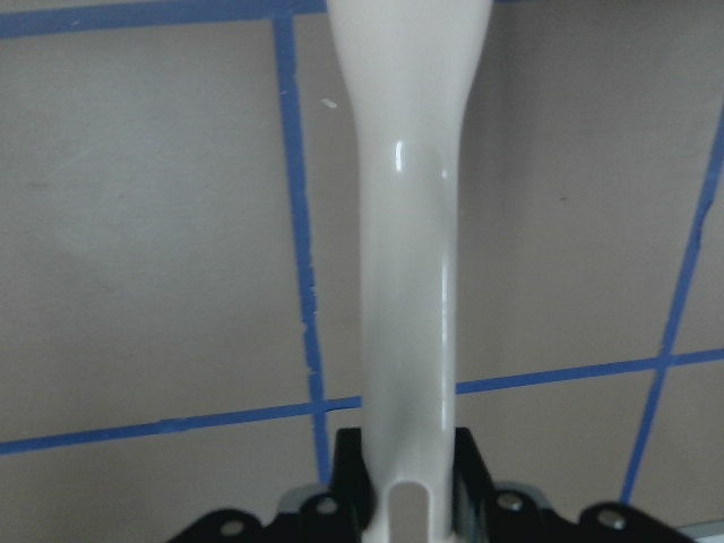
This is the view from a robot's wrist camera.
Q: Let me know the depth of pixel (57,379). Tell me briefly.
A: That's 0.314 m.
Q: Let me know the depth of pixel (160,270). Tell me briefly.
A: That's 0.292 m.
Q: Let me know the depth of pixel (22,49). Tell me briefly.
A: That's 0.235 m.
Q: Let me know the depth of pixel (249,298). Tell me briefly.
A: That's 0.306 m.
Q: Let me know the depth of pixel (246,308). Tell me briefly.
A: That's 0.309 m.
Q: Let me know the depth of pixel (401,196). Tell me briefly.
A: That's 0.109 m.
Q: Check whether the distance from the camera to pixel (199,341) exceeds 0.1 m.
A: yep
